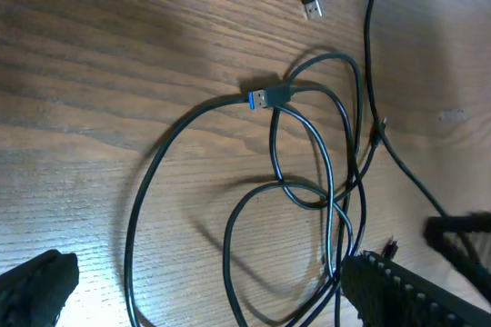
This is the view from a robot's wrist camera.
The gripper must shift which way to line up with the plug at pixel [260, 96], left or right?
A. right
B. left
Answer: A.
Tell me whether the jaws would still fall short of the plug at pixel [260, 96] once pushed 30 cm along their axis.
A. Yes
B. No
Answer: B.
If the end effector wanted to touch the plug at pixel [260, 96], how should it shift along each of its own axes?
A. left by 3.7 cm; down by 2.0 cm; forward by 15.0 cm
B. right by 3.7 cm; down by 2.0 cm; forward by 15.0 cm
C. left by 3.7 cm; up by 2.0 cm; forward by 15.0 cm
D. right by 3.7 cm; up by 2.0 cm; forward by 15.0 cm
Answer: D.
